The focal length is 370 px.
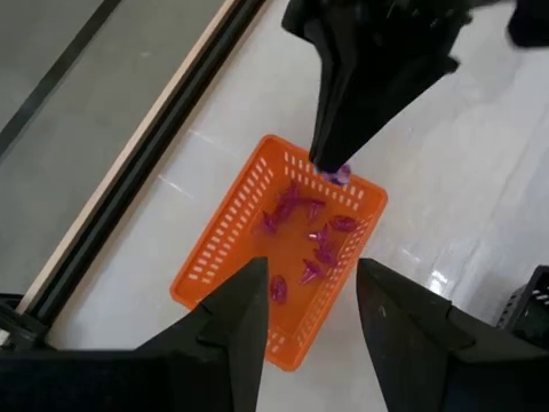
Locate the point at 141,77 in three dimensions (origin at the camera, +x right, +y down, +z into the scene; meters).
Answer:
(-0.512, -0.494, 1.432)

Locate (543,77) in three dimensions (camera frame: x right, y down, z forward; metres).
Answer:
(0.257, -0.123, 0.347)

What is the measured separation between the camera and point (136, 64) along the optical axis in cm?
145.1

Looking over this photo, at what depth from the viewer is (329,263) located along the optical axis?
324mm

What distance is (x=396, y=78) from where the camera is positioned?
0.177m

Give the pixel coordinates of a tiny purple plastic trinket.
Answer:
(337, 175)

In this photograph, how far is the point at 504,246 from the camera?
1.034 ft

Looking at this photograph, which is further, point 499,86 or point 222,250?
point 499,86

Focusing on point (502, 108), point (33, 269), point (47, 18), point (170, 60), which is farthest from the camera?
point (47, 18)

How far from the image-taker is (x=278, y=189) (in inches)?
13.72

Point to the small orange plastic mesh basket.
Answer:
(220, 247)

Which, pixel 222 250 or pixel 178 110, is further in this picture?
pixel 178 110

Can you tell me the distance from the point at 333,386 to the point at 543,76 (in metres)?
0.347

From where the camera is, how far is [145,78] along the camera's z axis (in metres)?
1.427

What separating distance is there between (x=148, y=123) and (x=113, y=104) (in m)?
1.184

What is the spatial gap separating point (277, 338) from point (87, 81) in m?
1.503

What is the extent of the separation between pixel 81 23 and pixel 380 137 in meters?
1.654

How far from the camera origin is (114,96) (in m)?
1.426

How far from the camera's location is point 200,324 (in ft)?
0.218
